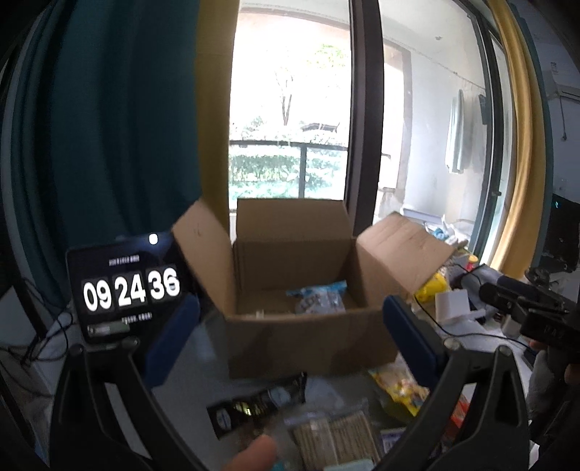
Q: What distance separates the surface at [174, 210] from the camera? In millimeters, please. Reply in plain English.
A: It's roughly 345 mm from the lens.
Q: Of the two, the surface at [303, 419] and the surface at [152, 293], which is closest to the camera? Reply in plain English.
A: The surface at [303, 419], by the look of it.
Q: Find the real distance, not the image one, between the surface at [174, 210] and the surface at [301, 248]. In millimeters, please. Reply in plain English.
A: Estimated: 272 mm.
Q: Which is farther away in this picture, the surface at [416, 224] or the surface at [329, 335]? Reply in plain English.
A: The surface at [416, 224] is further.
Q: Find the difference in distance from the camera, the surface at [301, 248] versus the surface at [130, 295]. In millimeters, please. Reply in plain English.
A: I'd say 176 mm.
